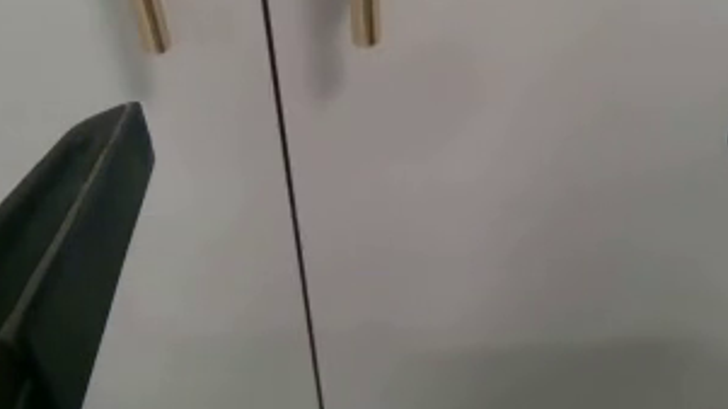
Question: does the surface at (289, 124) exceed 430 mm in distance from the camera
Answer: No.

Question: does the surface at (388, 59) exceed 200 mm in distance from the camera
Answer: Yes.

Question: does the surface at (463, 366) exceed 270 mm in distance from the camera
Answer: Yes.

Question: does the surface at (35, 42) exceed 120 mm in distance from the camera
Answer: Yes.

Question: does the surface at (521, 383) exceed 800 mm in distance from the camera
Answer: No.

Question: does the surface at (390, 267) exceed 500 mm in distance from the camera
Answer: No.

